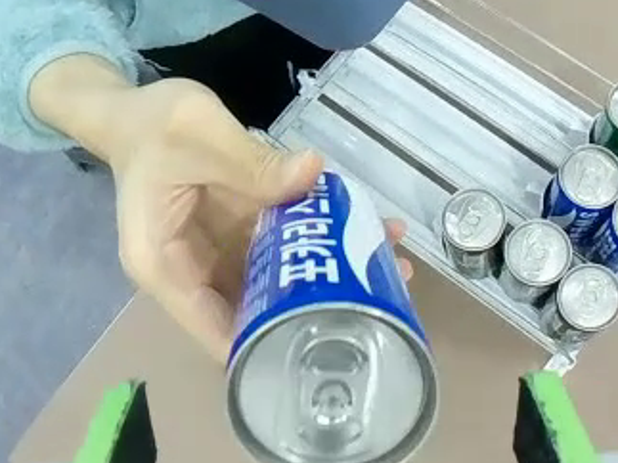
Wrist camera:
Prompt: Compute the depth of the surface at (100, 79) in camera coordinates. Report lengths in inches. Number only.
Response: 12.7

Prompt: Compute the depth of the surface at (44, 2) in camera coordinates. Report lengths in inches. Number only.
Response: 13.7

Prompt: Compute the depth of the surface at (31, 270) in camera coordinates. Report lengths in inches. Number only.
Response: 68.1

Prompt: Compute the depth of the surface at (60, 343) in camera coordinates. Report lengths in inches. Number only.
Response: 65.5

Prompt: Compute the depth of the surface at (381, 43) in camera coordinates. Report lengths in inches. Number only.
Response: 27.8

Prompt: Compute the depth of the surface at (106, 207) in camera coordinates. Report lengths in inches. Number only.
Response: 68.5

